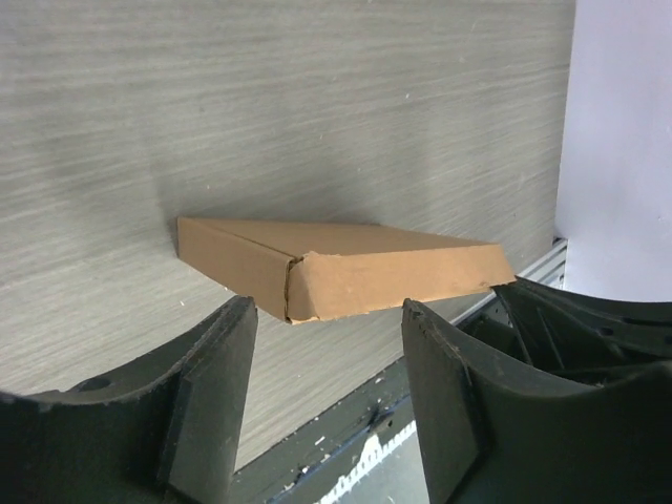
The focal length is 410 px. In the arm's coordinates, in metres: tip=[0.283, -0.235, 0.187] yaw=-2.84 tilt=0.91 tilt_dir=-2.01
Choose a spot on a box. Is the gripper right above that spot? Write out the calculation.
Box: at (305, 272)
Where the gripper would land: (160, 231)
Gap right in the picture ~ 0.016 m
Gap up in the picture ~ 0.001 m
Picture right, in the arm's axes = (cos(yaw), sin(yaw)) = (cos(-2.84), sin(-2.84)) = (-0.955, -0.297)
Picture up, in the arm's axes = (-sin(yaw), cos(yaw)) = (0.297, -0.955)
Move = gap right * picture right + gap up * picture up = 0.016 * (-0.955, -0.297) + 0.001 * (0.297, -0.955) = (-0.015, -0.006) m
New position = tip + move = (0.283, -0.235) + (-0.015, -0.006) = (0.268, -0.241) m
Distance to move = sqrt((-0.015)**2 + (-0.006)**2) = 0.016 m
Lined up (within 0.02 m)? 0.016 < 0.02, so yes
